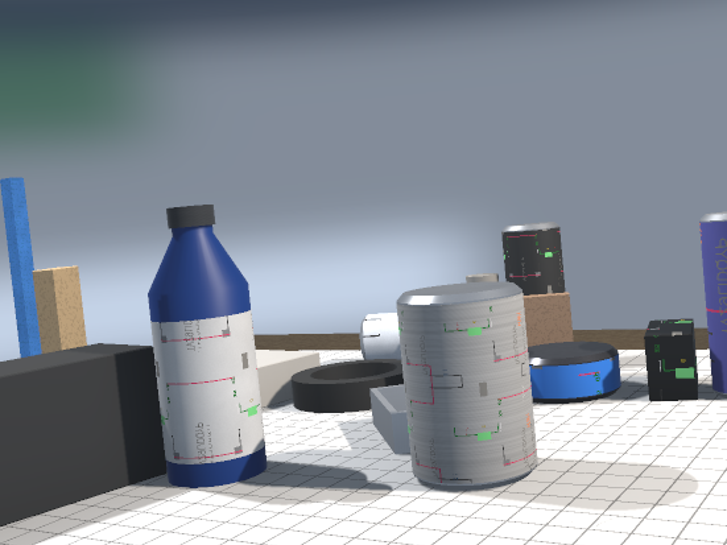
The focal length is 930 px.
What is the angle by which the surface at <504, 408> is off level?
90°.
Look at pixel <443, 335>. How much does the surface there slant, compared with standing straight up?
0°.
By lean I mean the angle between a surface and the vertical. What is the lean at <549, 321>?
0°.
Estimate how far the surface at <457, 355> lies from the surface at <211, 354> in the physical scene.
159 millimeters.
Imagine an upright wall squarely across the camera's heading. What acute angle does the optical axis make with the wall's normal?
4°.
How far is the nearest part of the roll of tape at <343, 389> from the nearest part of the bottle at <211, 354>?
129 millimeters.
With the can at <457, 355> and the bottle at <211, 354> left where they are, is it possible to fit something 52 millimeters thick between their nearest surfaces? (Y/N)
Y.
